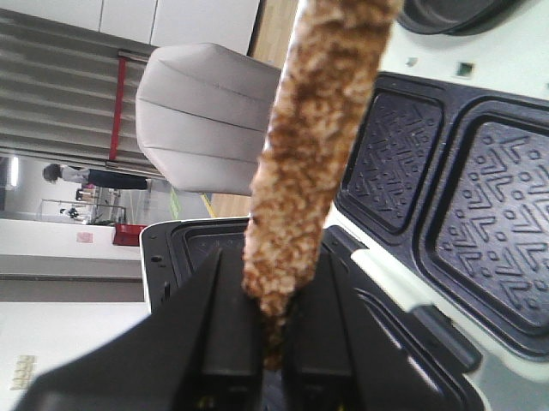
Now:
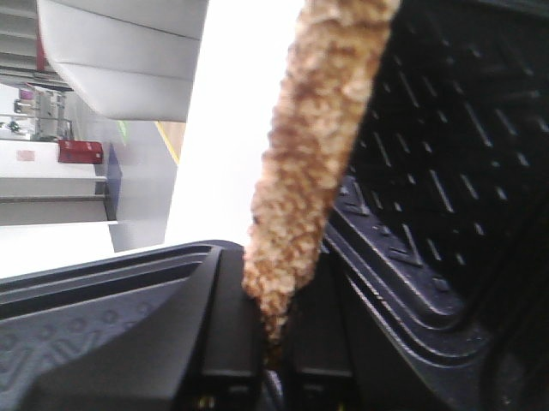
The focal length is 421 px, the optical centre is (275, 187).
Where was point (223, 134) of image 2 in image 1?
hidden
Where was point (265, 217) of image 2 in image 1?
moved
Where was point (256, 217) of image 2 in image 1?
moved
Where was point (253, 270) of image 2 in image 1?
moved
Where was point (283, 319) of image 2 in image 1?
moved
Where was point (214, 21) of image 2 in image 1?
hidden
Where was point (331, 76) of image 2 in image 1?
moved
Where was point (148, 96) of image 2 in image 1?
[214, 173]
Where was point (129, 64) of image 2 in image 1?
[201, 149]
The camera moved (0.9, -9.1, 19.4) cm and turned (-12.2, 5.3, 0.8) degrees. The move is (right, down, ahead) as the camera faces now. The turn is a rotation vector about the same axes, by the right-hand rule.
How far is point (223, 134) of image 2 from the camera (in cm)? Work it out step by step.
Same point in image 1: hidden, so can't triangulate
Depth by eye ≈ 44.7 cm
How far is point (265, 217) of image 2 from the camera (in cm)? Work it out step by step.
Same point in image 1: it moved, so can't triangulate
Depth by eye ≈ 8.6 cm
